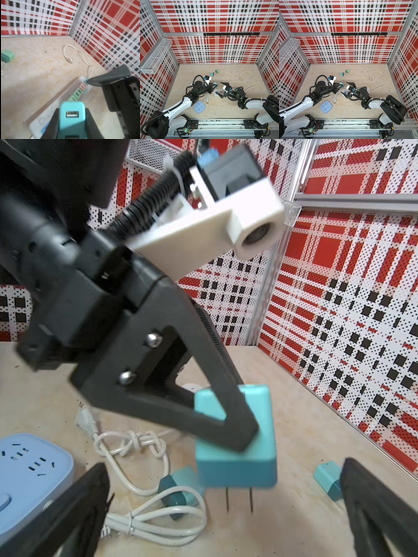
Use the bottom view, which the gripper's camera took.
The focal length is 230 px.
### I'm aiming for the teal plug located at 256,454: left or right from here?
right

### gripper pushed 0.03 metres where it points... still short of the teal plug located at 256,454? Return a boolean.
false

